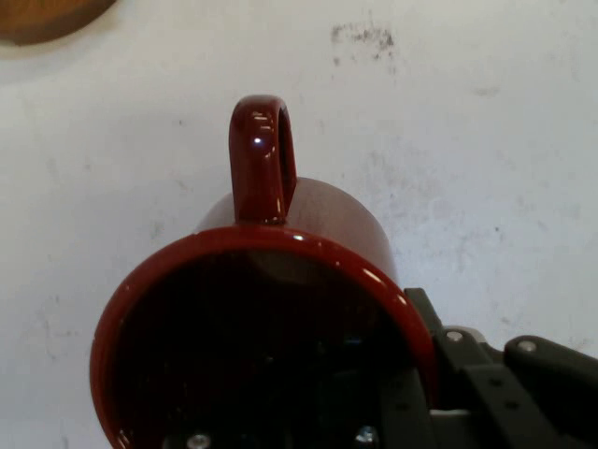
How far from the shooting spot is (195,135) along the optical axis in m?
0.310

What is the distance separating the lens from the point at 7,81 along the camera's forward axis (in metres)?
0.331

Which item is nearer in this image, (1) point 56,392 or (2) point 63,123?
(1) point 56,392

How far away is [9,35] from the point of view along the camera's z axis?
332mm

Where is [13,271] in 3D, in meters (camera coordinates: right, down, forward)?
(-0.150, 0.025, 0.299)

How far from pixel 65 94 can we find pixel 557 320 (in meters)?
0.286

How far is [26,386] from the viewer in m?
0.283

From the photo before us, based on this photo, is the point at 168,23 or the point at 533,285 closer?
the point at 533,285

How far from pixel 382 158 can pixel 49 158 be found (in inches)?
7.16

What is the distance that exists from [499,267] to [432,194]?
49 millimetres

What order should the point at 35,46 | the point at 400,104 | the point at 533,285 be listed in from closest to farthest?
the point at 533,285, the point at 400,104, the point at 35,46

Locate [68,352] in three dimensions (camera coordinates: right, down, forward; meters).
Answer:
(-0.116, 0.064, 0.286)

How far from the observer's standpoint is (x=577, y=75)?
0.979 feet

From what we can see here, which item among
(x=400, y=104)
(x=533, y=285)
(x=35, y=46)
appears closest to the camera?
(x=533, y=285)

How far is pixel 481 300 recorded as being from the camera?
10.77 inches

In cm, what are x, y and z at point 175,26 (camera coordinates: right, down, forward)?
(-7.2, -11.4, 32.9)

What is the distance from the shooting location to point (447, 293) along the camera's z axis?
27.6cm

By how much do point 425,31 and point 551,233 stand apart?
128 mm

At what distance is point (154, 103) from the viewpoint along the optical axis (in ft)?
1.041

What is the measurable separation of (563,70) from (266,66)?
15.8 centimetres

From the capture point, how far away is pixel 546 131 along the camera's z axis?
0.959 feet

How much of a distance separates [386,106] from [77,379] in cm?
21.1

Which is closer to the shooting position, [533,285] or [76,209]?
[533,285]
